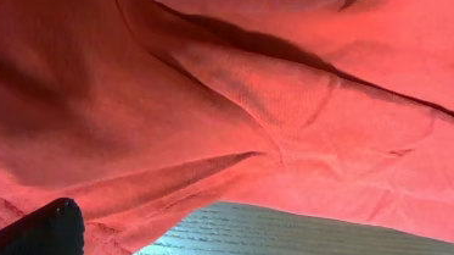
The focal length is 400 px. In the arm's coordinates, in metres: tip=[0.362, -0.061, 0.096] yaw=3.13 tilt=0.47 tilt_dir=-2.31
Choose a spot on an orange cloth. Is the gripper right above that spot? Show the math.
Orange cloth: pixel (168, 38)
Going straight down, the gripper lands at: (201, 135)
Error right in the picture ≈ -0.012 m
Error up in the picture ≈ 0.042 m
Picture right, in the arm's axes = (cos(yaw), sin(yaw)) = (cos(3.13), sin(3.13)) = (-1.000, 0.012)
Picture up, in the arm's axes = (-sin(yaw), cos(yaw)) = (-0.012, -1.000)
Move = error right * picture right + error up * picture up = -0.012 * (-1.000, 0.012) + 0.042 * (-0.012, -1.000) = (0.011, -0.042) m
Target = tip + move = (0.362, -0.061) + (0.011, -0.042) = (0.373, -0.103) m
Distance to move = sqrt(0.011^2 + (-0.042)^2) = 0.043 m
Lined up (within 0.02 m)? 0.043 >= 0.02, so no
